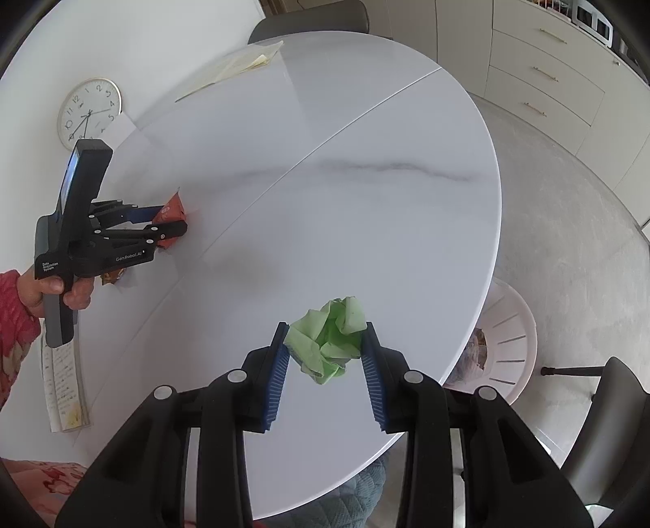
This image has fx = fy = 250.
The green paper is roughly 3.7 cm across.
